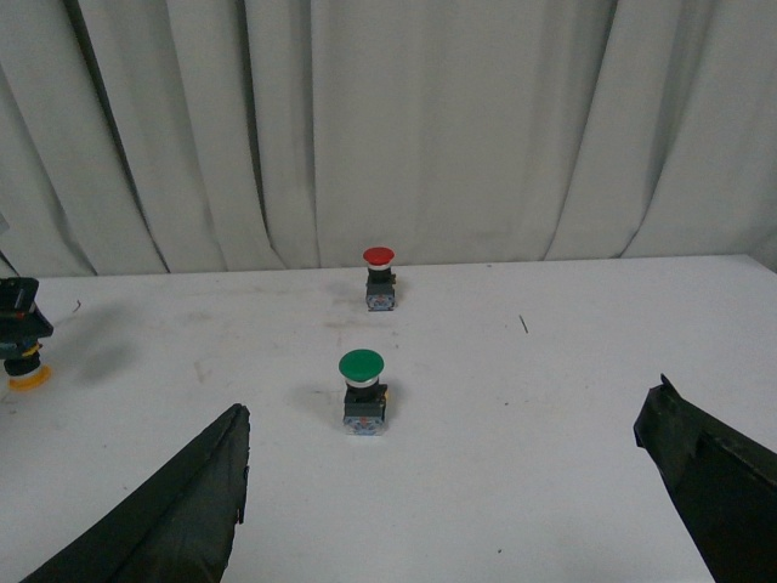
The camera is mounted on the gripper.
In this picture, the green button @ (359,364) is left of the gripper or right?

Left!

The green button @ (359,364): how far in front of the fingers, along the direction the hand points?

The green button @ (359,364) is 25.6 centimetres ahead.

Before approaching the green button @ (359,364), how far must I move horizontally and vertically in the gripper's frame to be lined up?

Go 3.4 centimetres to the left and 18.9 centimetres down.

